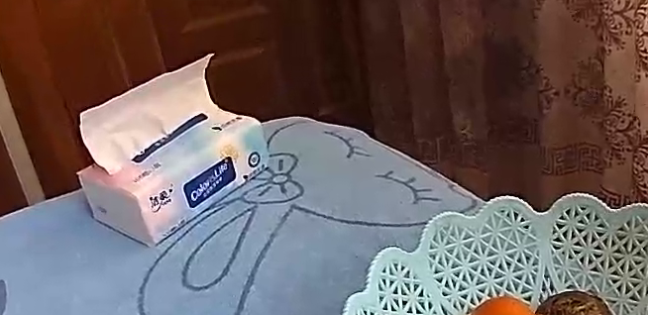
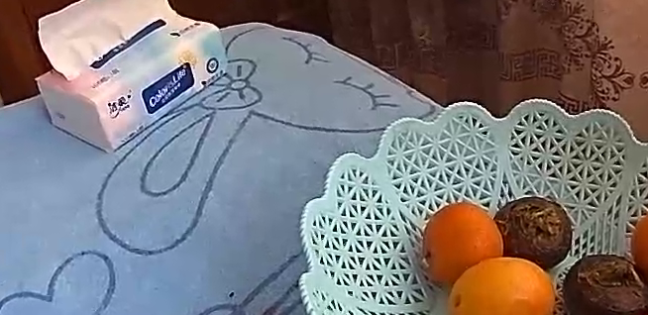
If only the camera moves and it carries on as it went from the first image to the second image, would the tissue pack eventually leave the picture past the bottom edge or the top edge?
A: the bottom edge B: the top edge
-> B
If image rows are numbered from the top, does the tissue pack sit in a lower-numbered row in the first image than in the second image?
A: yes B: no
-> B
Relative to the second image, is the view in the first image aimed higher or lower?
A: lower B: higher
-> B
